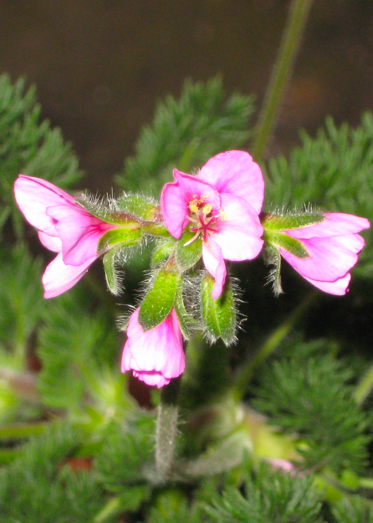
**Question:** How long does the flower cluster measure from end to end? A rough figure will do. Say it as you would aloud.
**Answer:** Thirty-eight millimetres

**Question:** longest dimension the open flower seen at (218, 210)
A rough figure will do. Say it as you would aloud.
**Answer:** Seventeen millimetres

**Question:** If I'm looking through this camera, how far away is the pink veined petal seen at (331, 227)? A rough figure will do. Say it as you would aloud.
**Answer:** One hundred one millimetres

